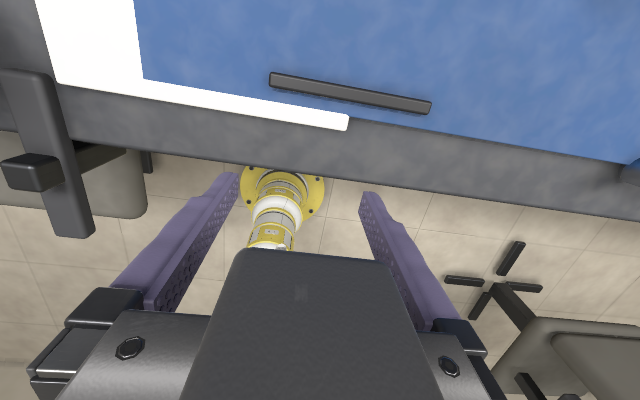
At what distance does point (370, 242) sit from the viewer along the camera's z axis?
0.14m

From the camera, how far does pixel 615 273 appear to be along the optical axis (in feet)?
5.56

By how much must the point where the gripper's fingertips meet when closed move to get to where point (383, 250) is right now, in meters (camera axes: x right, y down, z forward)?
(0.043, 0.028, -0.047)

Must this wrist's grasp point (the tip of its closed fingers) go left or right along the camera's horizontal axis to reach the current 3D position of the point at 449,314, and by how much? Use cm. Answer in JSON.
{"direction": "right", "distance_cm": 5.6}

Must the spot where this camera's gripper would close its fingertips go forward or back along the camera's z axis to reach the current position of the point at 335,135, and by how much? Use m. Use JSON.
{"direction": "forward", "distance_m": 0.281}

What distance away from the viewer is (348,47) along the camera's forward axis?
1.229ft

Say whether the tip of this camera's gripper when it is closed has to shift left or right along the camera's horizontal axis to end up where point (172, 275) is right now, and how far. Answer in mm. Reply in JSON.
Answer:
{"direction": "left", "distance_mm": 35}

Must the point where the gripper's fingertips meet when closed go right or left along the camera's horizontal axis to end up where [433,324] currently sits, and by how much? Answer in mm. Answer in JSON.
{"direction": "right", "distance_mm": 49}

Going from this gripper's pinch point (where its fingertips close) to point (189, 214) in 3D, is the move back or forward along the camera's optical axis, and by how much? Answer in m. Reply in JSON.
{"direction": "back", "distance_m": 0.059}

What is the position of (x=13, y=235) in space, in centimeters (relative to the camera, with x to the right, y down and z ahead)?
(-166.3, 19.3, 137.3)

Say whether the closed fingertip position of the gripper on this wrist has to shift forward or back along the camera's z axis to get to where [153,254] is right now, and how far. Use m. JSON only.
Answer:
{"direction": "back", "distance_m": 0.083}

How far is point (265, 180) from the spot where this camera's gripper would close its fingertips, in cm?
103.3

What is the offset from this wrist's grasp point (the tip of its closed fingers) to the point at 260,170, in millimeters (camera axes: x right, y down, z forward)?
(-273, -137, 1045)

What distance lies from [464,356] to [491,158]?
52.5 centimetres

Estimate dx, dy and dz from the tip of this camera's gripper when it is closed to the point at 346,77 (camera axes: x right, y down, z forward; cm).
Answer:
(5.4, -18.6, 22.5)

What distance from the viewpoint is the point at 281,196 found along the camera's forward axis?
3.235ft

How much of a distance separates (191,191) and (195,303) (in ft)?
2.71

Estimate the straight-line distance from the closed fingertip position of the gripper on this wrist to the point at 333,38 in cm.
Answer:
30.8

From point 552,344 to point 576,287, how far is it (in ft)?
3.56

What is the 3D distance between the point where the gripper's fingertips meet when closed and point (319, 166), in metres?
0.31
